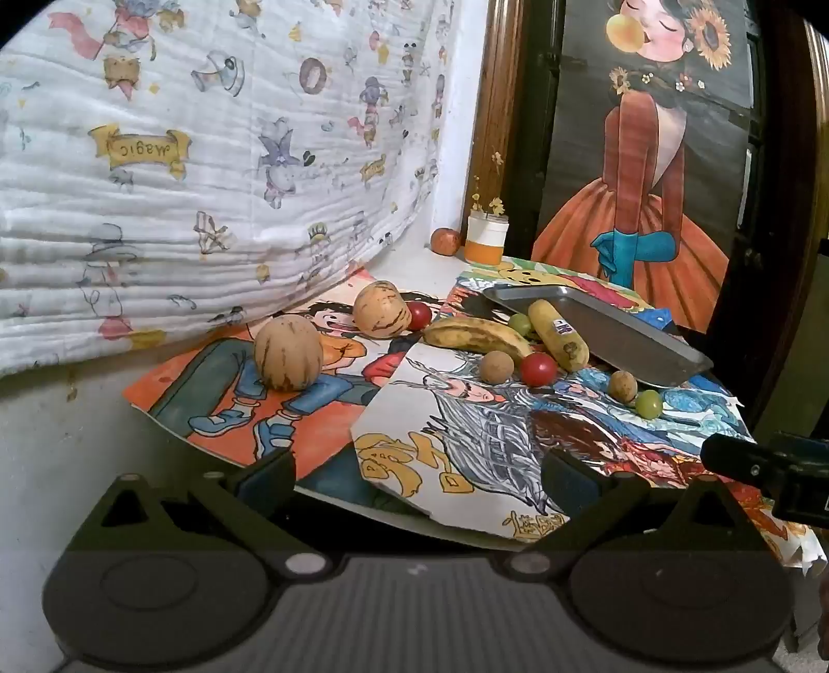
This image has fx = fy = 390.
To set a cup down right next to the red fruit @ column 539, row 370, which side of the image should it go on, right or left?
right
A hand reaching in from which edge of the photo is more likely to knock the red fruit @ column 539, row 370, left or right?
right
